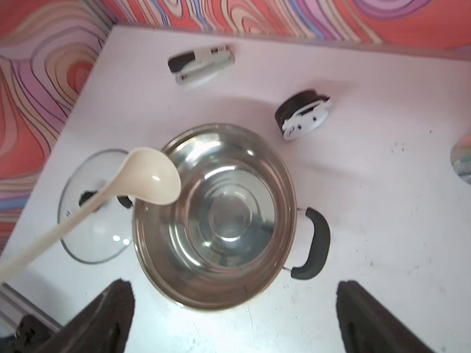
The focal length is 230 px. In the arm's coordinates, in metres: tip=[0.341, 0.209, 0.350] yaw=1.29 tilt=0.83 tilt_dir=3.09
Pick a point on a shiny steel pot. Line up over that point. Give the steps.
Shiny steel pot: pixel (214, 241)
Going straight down, the gripper lands at: (279, 264)
Gap right in the image ≈ -0.135 m
Gap up in the image ≈ 0.030 m
Image right, in the arm's axes = (cos(yaw), sin(yaw)) = (cos(1.29), sin(1.29)) = (0.277, 0.961)
Image up, in the arm's axes = (-sin(yaw), cos(yaw)) = (-0.961, 0.277)
Move = gap right × image right + gap up × image up = -0.135 × (0.277, 0.961) + 0.030 × (-0.961, 0.277) = (-0.066, -0.121) m
New position = tip + move = (0.341, 0.209) + (-0.066, -0.121) = (0.275, 0.088) m
Length of the move = √((-0.066)² + (-0.121)²) = 0.138 m
Lined up to begin with (within 0.02 m)? 0.138 ≥ 0.02, so no
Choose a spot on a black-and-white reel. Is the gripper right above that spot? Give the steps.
Black-and-white reel: pixel (301, 113)
Going straight down, the gripper lands at: (279, 264)
Gap right in the image ≈ 0.044 m
Gap up in the image ≈ 0.215 m
Image right, in the arm's axes = (cos(yaw), sin(yaw)) = (cos(1.29), sin(1.29)) = (0.277, 0.961)
Image up, in the arm's axes = (-sin(yaw), cos(yaw)) = (-0.961, 0.277)
Move = gap right × image right + gap up × image up = 0.044 × (0.277, 0.961) + 0.215 × (-0.961, 0.277) = (-0.194, 0.102) m
New position = tip + move = (0.341, 0.209) + (-0.194, 0.102) = (0.147, 0.311) m
Length of the move = √((-0.194)² + 0.102²) = 0.219 m
Lined up (within 0.02 m)? 0.219 ≥ 0.02, so no
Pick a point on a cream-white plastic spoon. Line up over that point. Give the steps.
Cream-white plastic spoon: pixel (146, 178)
Going straight down, the gripper lands at: (279, 264)
Gap right in the image ≈ -0.173 m
Gap up in the image ≈ 0.101 m
Image right, in the arm's axes = (cos(yaw), sin(yaw)) = (cos(1.29), sin(1.29)) = (0.277, 0.961)
Image up, in the arm's axes = (-sin(yaw), cos(yaw)) = (-0.961, 0.277)
Move = gap right × image right + gap up × image up = -0.173 × (0.277, 0.961) + 0.101 × (-0.961, 0.277) = (-0.145, -0.138) m
New position = tip + move = (0.341, 0.209) + (-0.145, -0.138) = (0.196, 0.071) m
Length of the move = √((-0.145)² + (-0.138)²) = 0.200 m
Lined up to begin with (within 0.02 m)? 0.200 ≥ 0.02, so no
